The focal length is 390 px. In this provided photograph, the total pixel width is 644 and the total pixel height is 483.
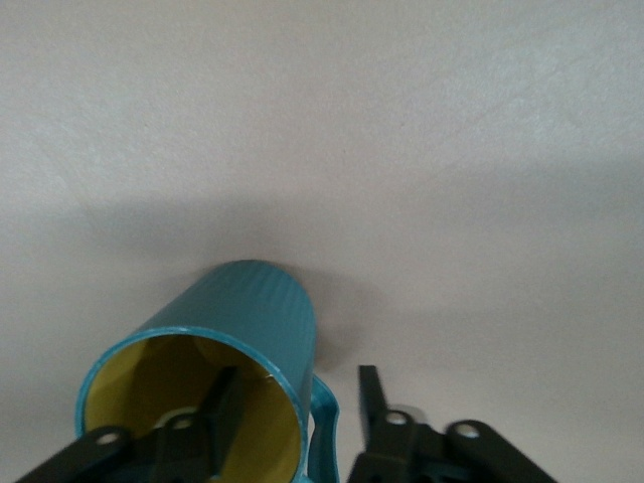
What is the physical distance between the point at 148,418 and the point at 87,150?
0.454 ft

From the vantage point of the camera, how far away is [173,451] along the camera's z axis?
10.0 centimetres

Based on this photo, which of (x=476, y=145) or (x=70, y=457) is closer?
(x=70, y=457)

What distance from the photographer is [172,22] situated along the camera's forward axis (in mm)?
187

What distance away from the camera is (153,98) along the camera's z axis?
19.5cm

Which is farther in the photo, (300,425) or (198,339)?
(198,339)

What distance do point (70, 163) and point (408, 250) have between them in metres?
0.185

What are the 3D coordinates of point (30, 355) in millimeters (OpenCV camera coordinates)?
(-176, 67, 231)

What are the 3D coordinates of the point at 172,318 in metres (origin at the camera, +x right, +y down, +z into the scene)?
(-0.052, 0.026, 0.134)

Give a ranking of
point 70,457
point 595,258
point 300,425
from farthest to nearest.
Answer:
1. point 595,258
2. point 300,425
3. point 70,457

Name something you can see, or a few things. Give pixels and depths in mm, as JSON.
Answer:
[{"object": "cup", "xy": [247, 307], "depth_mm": 150}, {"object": "handle", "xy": [324, 423], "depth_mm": 206}]

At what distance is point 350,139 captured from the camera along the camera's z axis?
200 mm

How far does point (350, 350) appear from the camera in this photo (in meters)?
0.223

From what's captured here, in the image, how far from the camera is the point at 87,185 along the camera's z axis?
207 millimetres

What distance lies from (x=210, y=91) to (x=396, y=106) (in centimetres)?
9.4

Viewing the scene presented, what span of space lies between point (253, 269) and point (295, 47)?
0.112 m

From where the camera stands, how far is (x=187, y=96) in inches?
7.71

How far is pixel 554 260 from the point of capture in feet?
0.680
